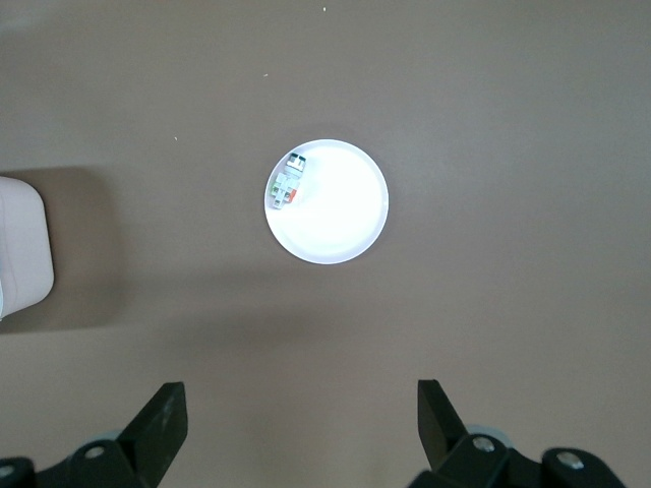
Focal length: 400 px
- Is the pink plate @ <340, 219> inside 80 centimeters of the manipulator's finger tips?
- yep
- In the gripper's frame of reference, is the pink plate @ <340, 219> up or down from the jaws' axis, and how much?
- up 4.9 centimeters
